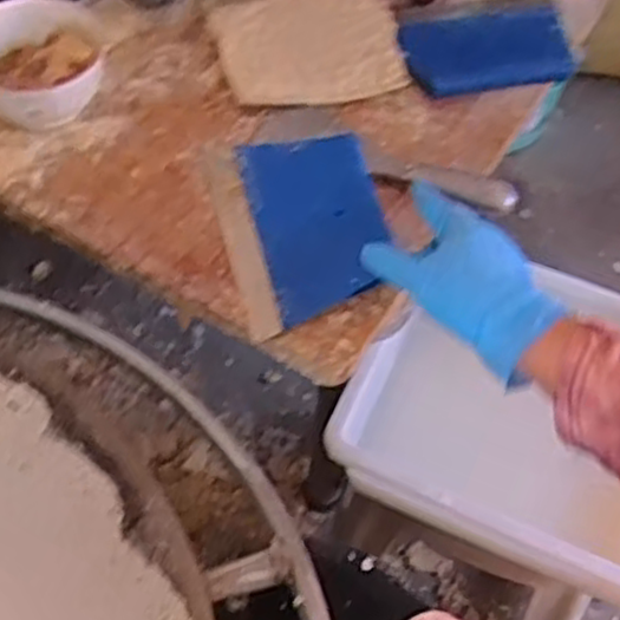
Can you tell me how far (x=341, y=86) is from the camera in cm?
77.5

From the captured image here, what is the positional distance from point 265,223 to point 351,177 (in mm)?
81

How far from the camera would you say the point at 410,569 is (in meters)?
1.076

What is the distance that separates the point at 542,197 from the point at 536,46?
2.339ft

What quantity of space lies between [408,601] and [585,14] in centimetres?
60.5

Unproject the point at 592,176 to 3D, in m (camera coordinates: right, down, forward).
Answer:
(0.519, -0.241, 1.595)

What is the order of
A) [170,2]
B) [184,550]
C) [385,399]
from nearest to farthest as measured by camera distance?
[184,550], [385,399], [170,2]

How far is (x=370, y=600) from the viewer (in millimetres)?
583

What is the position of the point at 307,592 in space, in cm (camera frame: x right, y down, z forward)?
(-0.1, 18.1, 51.8)

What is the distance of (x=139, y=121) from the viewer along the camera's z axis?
74.6cm

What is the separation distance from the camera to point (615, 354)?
0.462 m

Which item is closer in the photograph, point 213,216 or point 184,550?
point 184,550

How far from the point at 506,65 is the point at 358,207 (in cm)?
22.8

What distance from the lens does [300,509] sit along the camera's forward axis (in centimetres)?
112.3

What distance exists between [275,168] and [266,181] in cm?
1.6

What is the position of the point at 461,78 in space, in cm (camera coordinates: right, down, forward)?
(13.5, -20.5, 78.0)

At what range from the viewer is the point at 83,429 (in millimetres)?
537

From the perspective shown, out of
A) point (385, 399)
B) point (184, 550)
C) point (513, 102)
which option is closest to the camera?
point (184, 550)

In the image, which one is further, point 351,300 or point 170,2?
point 170,2

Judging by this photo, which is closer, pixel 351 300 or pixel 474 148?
pixel 351 300

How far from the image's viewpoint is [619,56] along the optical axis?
5.276 ft

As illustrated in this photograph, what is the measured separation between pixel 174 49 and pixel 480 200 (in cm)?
33.1

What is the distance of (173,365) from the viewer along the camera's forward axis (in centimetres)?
126.7
